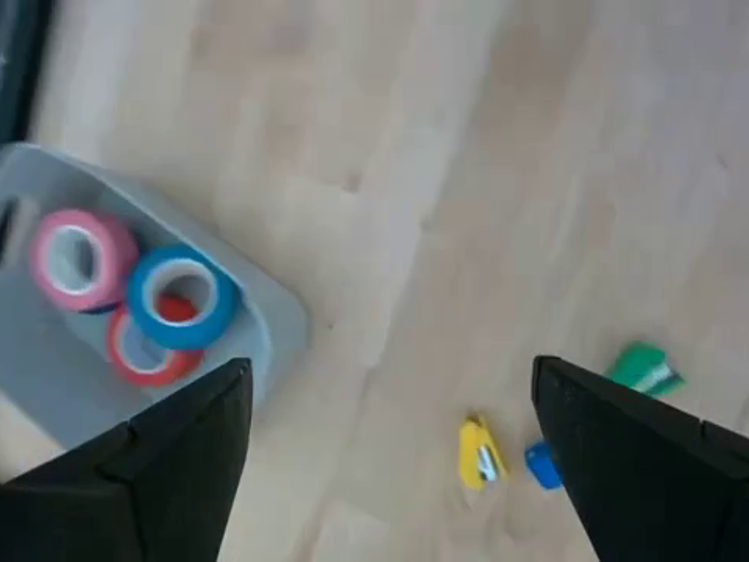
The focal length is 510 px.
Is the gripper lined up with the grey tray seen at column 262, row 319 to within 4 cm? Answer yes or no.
no
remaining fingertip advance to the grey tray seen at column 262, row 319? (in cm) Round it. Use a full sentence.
Measured along the approach axis, the fingertips are short of the grey tray seen at column 262, row 319 by 13 cm.
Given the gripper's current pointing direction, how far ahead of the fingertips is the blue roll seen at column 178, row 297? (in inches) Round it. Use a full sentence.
The remaining forward travel before the fingers are even with the blue roll seen at column 178, row 297 is 8 in.
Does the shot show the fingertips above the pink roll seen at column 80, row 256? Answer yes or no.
No.
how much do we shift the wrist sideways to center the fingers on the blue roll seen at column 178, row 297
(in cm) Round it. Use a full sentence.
Measured left/right from the fingertips, the blue roll seen at column 178, row 297 sits 12 cm to the left.
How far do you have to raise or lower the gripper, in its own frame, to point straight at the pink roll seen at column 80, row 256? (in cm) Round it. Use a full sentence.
The TCP, moving up or down in the gripper's own frame to center on the pink roll seen at column 80, row 256, needs to go 3 cm down.
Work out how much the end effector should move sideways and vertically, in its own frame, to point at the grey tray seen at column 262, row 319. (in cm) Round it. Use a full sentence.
The in-plane displacement from the gripper axis to the grey tray seen at column 262, row 319 amounts to 5 cm to the left and 4 cm down.
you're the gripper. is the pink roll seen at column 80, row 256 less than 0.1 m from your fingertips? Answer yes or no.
no
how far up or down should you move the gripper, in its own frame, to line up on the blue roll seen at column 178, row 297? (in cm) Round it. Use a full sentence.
The gripper's vertical error to the blue roll seen at column 178, row 297, expressed in its own frame, is 6 cm down.
